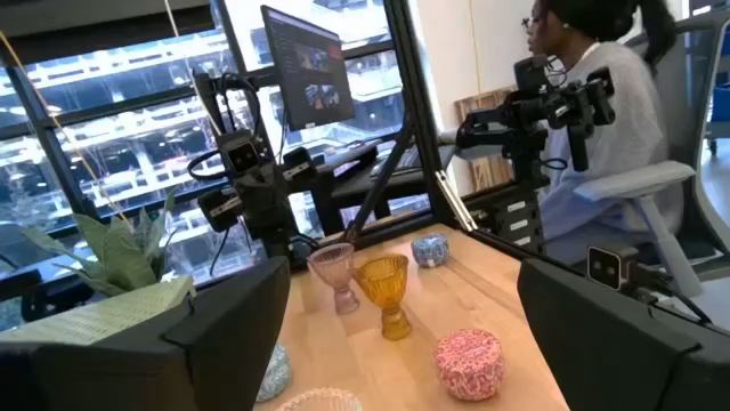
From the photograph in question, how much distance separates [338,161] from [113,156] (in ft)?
8.333

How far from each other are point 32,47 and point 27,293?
2.047 m

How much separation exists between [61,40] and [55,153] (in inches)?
32.22

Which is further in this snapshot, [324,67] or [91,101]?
[91,101]

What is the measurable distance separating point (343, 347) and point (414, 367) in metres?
0.104

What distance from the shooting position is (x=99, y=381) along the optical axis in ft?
0.139

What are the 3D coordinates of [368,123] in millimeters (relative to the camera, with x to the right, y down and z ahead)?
(4, -789, 3423)

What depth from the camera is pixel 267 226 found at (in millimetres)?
725

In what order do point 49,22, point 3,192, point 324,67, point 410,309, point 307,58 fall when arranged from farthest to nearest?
point 3,192
point 49,22
point 324,67
point 307,58
point 410,309

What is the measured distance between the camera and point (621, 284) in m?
0.404

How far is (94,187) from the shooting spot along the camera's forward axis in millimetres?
2893

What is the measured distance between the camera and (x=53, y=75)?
2.697 meters

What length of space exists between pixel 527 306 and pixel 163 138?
338.0cm

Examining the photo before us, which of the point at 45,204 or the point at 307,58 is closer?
the point at 307,58

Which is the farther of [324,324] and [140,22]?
[140,22]

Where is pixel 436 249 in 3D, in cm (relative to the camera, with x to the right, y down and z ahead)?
(11.0, 6.5, 59.8)

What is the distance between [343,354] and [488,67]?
11.159 feet

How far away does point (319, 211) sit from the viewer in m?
1.173

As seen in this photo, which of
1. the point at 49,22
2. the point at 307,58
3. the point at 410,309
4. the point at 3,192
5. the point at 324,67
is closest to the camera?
the point at 410,309

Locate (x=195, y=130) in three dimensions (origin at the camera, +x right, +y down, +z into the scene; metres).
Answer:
(-1.417, -0.642, 3.011)

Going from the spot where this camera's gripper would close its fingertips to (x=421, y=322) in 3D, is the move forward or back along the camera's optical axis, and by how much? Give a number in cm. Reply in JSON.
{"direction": "forward", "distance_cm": 35.4}

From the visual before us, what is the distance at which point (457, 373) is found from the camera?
0.315 meters

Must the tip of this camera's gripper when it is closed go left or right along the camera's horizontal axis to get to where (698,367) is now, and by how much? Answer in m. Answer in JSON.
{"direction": "right", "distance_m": 0.039}

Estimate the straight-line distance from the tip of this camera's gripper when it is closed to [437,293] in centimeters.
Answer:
43.5

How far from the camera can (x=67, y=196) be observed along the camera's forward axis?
110.24 inches

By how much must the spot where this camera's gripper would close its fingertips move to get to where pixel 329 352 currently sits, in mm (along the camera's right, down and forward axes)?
(-58, 156, 341)

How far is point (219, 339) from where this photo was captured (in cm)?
6.8
